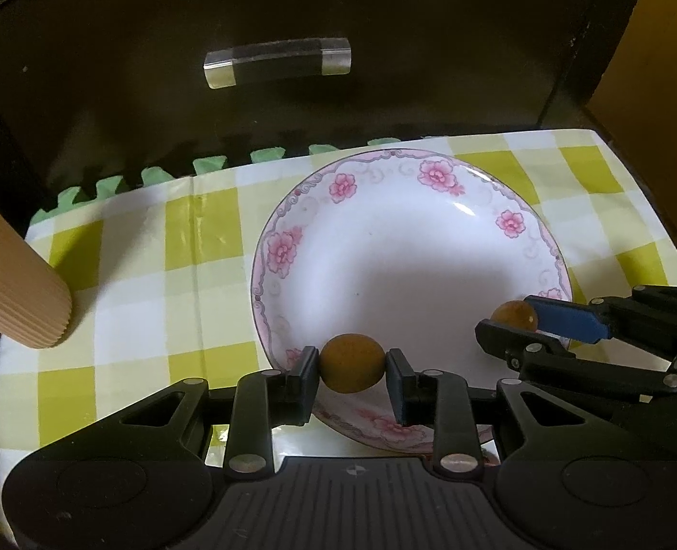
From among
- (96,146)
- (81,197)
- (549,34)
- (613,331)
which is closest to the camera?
(613,331)

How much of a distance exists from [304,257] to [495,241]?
12.3 centimetres

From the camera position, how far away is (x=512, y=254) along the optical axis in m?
0.211

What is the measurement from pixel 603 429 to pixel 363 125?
254 millimetres

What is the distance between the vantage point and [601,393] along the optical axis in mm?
91

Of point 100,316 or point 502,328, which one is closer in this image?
point 502,328

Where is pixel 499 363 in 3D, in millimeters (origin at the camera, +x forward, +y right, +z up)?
(186, 91, -50)

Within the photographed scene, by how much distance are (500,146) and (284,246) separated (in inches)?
7.94

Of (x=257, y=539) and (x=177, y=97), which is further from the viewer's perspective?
(x=177, y=97)

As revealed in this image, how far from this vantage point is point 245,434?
72 millimetres

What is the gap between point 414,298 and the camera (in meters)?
0.207

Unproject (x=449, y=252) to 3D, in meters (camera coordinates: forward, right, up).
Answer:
(0.219, 0.070, 0.014)

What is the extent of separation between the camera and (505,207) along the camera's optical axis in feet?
0.698

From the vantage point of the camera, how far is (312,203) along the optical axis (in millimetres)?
212

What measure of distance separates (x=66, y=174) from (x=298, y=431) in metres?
0.274

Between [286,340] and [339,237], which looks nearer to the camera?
[286,340]

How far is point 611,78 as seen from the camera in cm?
54.9

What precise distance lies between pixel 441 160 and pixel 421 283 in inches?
3.29

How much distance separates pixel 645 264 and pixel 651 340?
16.9 cm

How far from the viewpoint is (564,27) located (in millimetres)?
179

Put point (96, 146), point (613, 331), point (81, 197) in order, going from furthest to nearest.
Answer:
point (81, 197), point (96, 146), point (613, 331)

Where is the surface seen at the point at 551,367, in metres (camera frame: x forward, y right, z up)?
(0.112, 0.078, -0.034)

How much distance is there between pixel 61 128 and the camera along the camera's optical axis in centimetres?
19.4
